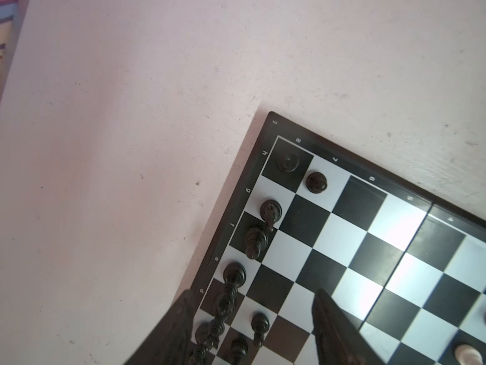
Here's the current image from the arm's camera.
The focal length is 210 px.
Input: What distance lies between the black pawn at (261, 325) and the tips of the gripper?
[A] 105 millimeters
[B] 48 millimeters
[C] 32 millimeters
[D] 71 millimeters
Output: A
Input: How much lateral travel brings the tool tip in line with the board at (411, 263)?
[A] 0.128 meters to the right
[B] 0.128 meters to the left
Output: A
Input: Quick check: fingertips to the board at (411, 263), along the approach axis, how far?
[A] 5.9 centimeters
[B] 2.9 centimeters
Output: A
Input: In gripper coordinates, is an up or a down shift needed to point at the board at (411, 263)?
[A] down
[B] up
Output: A
